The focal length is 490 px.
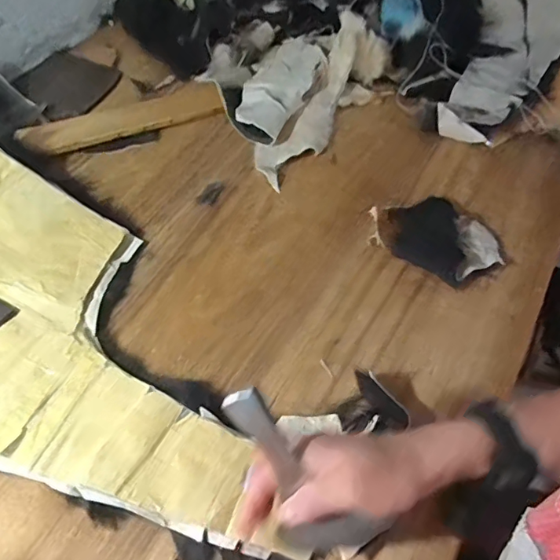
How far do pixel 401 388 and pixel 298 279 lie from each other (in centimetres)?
17.1

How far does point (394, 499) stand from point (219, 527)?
0.161 metres

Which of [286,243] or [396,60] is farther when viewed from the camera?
[396,60]

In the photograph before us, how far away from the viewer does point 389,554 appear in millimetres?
382

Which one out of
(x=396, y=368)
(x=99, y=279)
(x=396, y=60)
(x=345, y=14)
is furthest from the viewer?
(x=396, y=60)

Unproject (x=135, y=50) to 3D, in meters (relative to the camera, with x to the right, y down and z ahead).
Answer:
(-0.222, -0.355, 0.837)

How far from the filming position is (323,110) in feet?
2.345

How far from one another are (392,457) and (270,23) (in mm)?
721

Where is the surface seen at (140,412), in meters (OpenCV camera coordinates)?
(-0.124, 0.121, 0.448)

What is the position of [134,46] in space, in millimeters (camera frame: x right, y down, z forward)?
(-223, -361, 836)

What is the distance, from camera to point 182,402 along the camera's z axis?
1.546ft

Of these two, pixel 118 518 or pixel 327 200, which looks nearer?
pixel 118 518

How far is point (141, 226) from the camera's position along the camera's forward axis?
0.607 metres

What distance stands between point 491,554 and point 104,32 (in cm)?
89.8

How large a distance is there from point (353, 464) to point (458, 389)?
19.9 cm

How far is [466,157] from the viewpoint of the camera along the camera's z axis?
0.674 metres

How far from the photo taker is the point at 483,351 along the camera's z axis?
491mm

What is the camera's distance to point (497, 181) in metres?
0.639

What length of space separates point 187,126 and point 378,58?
11.40 inches

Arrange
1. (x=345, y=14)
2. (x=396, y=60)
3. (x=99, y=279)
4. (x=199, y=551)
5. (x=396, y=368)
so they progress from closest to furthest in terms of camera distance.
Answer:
1. (x=199, y=551)
2. (x=396, y=368)
3. (x=99, y=279)
4. (x=345, y=14)
5. (x=396, y=60)

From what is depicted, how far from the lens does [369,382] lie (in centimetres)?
44.6

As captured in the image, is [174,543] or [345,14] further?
[345,14]

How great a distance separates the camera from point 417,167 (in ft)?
2.192
